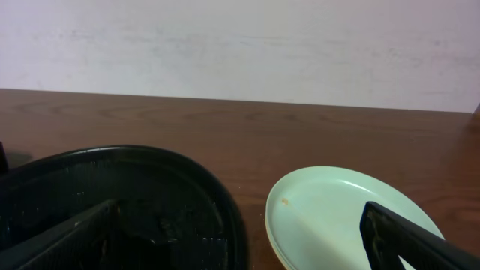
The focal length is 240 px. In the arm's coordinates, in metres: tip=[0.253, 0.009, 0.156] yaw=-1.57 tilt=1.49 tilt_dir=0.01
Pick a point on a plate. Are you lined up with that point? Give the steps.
Plate: pixel (319, 197)
Where the gripper would land if lowered vertically: below the image
Offset right in the image: about 0.104 m
Offset up in the image: about 0.177 m
Image right, in the arm's axes = (cos(yaw), sin(yaw)) = (cos(-1.57), sin(-1.57)) = (0.001, -1.000)
Image up, in the arm's axes = (-sin(yaw), cos(yaw)) = (1.000, 0.001)
Move = offset right * image right + offset up * image up = 0.104 * (0.001, -1.000) + 0.177 * (1.000, 0.001) = (0.177, -0.104) m
Target = tip + move = (0.253, 0.009) + (0.177, -0.104) = (0.430, -0.095) m
Distance to move = sqrt(0.177^2 + (-0.104)^2) = 0.205 m
Lined up (within 0.02 m)? 0.205 >= 0.02, so no
